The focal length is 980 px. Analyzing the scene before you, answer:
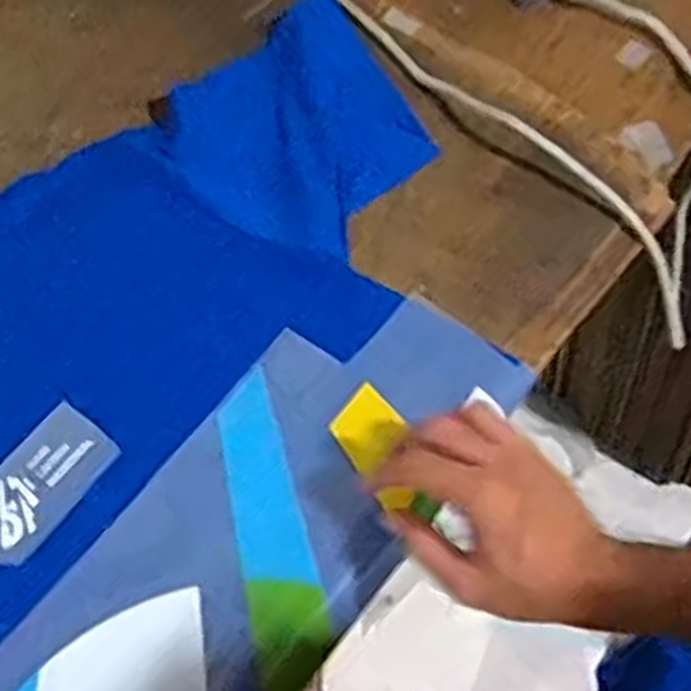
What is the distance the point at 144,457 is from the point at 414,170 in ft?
0.93

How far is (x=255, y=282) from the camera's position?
0.69m

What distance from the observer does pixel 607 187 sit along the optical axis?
71.0 centimetres

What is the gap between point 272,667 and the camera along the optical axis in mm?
569

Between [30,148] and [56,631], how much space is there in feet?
1.21

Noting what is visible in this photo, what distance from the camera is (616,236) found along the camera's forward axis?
2.344ft

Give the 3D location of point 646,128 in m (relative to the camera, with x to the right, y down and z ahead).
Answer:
(0.226, -0.163, 0.753)

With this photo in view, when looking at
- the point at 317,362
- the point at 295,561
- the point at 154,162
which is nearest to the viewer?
the point at 295,561

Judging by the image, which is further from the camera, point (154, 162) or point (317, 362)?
point (154, 162)

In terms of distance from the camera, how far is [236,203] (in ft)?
2.33

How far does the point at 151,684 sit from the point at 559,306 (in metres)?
0.37

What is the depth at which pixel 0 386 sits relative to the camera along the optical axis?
66.1cm

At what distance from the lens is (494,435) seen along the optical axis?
0.56 metres

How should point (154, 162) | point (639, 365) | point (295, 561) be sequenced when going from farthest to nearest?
point (639, 365)
point (154, 162)
point (295, 561)

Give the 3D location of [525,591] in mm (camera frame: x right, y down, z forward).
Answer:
(97, 132, 528)

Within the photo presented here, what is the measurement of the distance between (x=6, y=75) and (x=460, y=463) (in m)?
0.51

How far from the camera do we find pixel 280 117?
29.31 inches

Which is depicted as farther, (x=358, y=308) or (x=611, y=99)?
(x=611, y=99)

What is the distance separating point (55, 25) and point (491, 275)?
422mm

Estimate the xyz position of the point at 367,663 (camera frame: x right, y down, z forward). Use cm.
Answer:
(3.2, 44.8, 136.9)

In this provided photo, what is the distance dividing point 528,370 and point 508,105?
23.8 centimetres

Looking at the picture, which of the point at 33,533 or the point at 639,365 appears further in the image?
the point at 639,365

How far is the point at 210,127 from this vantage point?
740mm
